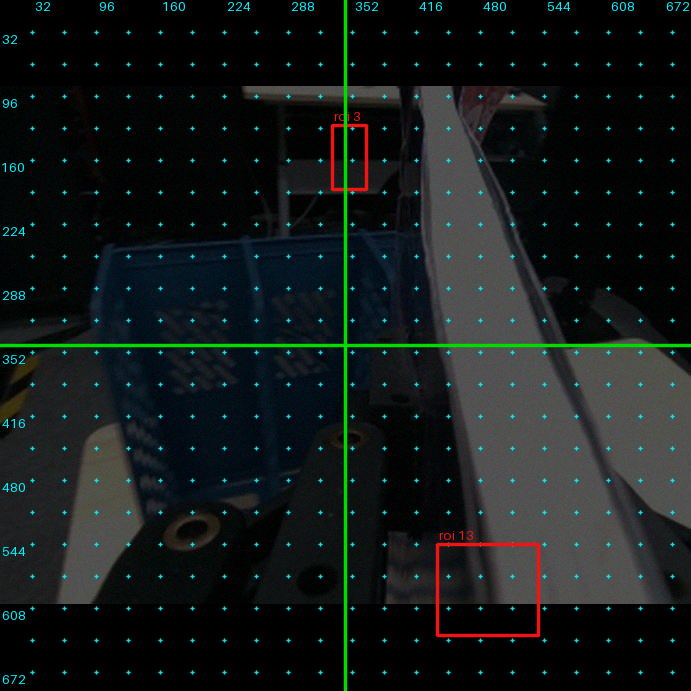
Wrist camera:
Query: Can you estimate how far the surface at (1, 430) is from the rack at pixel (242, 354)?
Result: 126 cm.
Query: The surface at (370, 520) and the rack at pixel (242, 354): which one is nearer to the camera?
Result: The surface at (370, 520).
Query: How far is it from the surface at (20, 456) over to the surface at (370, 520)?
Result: 147 cm.
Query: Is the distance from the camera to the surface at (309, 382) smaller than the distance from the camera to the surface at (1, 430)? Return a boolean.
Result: True
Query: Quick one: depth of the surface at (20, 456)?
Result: 126 cm.
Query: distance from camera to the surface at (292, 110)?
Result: 203 cm.
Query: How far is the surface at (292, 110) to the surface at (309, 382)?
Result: 192 cm.
